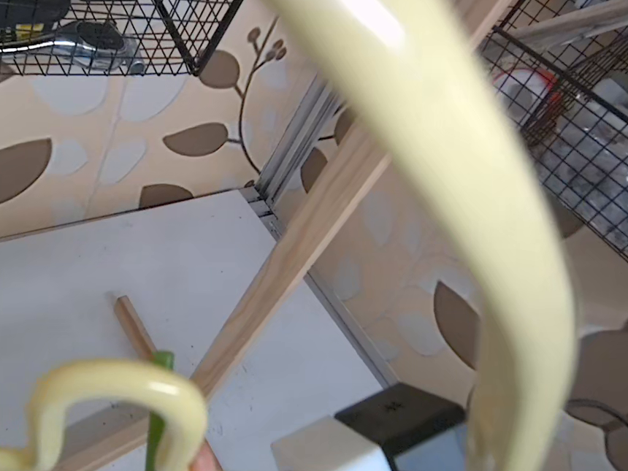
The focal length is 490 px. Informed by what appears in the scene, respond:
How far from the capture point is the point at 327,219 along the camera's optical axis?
0.307 metres

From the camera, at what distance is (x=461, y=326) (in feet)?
2.250

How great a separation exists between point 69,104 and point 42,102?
3.0cm

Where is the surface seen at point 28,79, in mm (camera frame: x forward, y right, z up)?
(404, -262, 139)

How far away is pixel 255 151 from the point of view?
74.7 cm

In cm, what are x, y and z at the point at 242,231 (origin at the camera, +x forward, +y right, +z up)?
(70.8, -10.5, 0.6)

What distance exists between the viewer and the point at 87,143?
505mm

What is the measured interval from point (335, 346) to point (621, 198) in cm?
34.6

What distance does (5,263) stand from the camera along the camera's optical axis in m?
0.479

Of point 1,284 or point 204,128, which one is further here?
point 204,128

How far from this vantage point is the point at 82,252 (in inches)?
21.34

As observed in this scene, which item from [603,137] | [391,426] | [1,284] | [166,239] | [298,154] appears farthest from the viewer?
[298,154]

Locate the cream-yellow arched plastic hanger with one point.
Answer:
[359,27]

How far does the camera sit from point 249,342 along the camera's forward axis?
0.375 m

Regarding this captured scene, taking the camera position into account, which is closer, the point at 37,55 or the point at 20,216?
the point at 37,55

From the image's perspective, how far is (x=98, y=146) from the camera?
52.1 cm

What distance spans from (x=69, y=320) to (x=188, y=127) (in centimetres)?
26.9

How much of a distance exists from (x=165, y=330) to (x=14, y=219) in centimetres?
21.9
